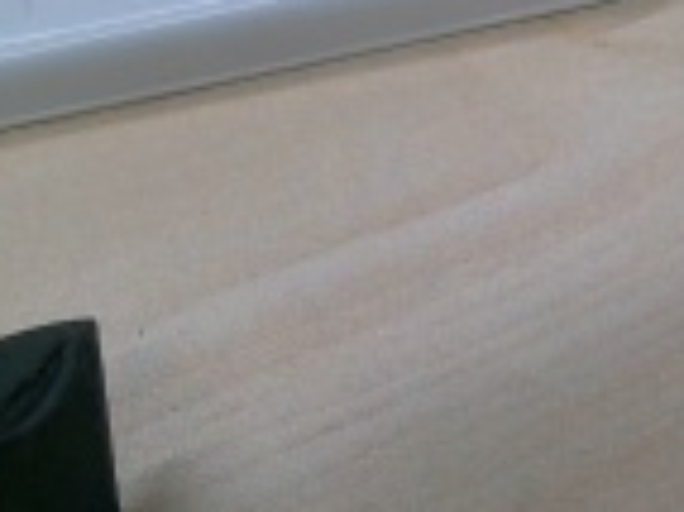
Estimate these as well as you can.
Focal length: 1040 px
farthest of the point at (394, 83) and the point at (294, 456) ... the point at (394, 83)
depth reading for the point at (55, 35) ... 12.6 cm
range to the point at (260, 495) ... 10.4 cm
d(the point at (55, 35), the point at (294, 456)) ... 5.7 cm
